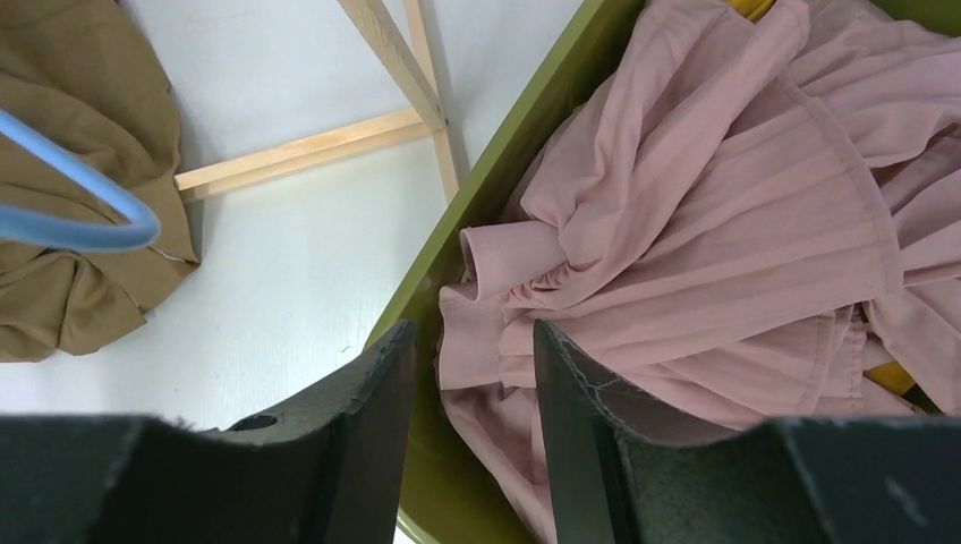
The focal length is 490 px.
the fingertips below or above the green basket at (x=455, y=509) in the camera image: Above
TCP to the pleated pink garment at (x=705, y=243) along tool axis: 6.7 cm
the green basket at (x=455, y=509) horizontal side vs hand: Left
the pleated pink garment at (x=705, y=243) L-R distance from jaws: Right: 10.3 cm
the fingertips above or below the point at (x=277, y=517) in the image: Above
